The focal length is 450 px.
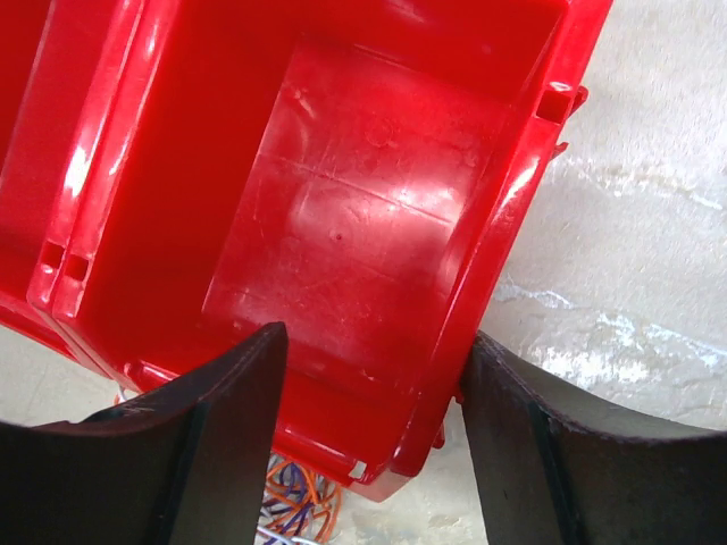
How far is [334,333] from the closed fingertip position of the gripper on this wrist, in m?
0.061

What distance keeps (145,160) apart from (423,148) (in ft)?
0.362

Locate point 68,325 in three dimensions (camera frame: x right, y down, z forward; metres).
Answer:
(-0.093, 0.014, 0.135)

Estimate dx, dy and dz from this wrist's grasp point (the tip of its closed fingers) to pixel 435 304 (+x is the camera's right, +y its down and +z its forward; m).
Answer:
(0.029, -0.007, 0.049)

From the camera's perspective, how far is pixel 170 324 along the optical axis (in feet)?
0.617

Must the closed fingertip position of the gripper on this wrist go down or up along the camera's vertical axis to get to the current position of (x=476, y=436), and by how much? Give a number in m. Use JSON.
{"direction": "down", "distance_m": 0.024}

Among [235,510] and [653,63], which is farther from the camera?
[653,63]

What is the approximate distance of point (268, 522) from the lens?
231 mm

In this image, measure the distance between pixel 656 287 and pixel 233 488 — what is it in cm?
17.9

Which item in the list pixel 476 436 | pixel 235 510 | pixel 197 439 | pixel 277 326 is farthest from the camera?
pixel 277 326

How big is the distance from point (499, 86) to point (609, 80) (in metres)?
0.048

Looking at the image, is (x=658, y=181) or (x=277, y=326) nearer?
(x=277, y=326)

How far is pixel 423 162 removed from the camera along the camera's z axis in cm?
19.5

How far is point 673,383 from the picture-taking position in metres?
0.189

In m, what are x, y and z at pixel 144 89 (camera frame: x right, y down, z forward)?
(-0.067, -0.056, 0.129)

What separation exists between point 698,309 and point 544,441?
155 mm

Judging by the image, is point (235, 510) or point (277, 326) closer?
point (235, 510)

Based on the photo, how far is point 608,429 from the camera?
0.061 meters

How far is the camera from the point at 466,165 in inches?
7.55

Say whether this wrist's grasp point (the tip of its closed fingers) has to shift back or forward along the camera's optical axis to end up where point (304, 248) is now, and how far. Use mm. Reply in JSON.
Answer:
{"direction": "forward", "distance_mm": 58}

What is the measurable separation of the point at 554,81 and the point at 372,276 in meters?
0.112

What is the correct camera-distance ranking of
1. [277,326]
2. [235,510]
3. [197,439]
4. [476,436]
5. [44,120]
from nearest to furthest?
[197,439], [235,510], [476,436], [277,326], [44,120]

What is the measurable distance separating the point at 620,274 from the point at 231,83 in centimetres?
17.5

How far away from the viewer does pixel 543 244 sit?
193mm

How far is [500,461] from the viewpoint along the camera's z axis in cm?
9.8

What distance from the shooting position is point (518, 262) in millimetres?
195

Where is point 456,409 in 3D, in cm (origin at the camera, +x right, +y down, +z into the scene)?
(3.9, 6.0, 20.8)
